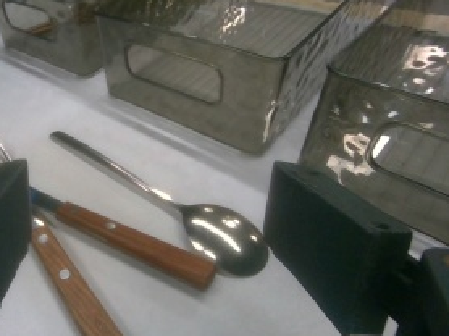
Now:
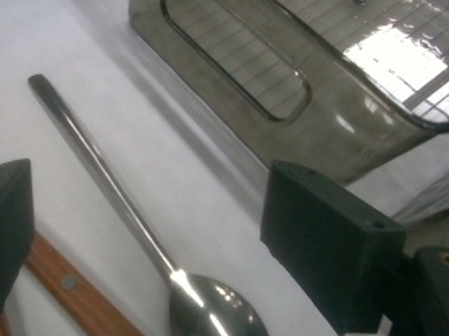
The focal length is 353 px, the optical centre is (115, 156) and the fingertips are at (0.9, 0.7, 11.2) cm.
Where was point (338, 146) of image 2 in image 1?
[252, 99]
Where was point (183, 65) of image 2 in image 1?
[152, 104]
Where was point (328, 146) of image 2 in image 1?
[245, 101]
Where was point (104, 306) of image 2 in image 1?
[138, 231]
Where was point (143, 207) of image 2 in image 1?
[147, 182]
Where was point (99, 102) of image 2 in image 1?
[101, 137]
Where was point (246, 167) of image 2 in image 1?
[209, 147]
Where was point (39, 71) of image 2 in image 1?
[56, 129]
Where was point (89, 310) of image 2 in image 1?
[129, 236]
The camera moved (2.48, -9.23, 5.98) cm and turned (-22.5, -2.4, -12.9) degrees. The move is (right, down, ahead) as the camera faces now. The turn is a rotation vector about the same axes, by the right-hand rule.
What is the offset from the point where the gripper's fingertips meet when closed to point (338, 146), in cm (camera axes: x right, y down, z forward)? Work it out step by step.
Same point in image 1: (252, 99)
Lens distortion: small
Without the rotation = (252, 99) rotated by (22.5, 2.4, 12.9) degrees = (318, -21)
Parallax in y = -21 - 146 = -167 px
Pixels from centre = -21 - 156 = -177 px
Depth = (focal length · move down - pixels from centre · move ahead) / parallax = (353 · (-9.23) - (-177) · 5.98) / (-167) = (-3258.19 - (-1058.46)) / (-167) = -2199.73 / (-167) = 13.2 cm
Right of the camera = (x - centre x) · depth / focal length = (338 - 115) · 13.2 / 353 = 8.3 cm
Down from the camera = (y - centre y) · depth / focal length = (146 - 156) · 13.2 / 353 = -0.4 cm
Offset = (right, down, depth) - fingertips = (8.3, -0.4, 13.2) - (0.9, 0.7, 11.2) = (7.4, -1.1, 2.0) cm
Would the fingertips close on that exact spot? no
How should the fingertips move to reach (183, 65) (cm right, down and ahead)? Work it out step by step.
Same point in image 1: (152, 104)
Lens distortion: small
Without the rotation = (152, 104) rotated by (22.5, 2.4, 12.9) degrees = (203, -41)
Parallax in y = -41 - 65 = -106 px
Pixels from centre = -41 - 156 = -197 px
Depth = (focal length · move down - pixels from centre · move ahead) / parallax = (353 · (-9.23) - (-197) · 5.98) / (-106) = (-3258.19 - (-1178.06)) / (-106) = -2080.13 / (-106) = 19.6 cm
Right of the camera = (x - centre x) · depth / focal length = (183 - 115) · 19.6 / 353 = 3.8 cm
Down from the camera = (y - centre y) · depth / focal length = (65 - 156) · 19.6 / 353 = -5.1 cm
Offset = (right, down, depth) - fingertips = (3.8, -5.1, 19.6) - (0.9, 0.7, 11.2) = (2.9, -5.8, 8.4) cm
Would the fingertips close on that exact spot? no
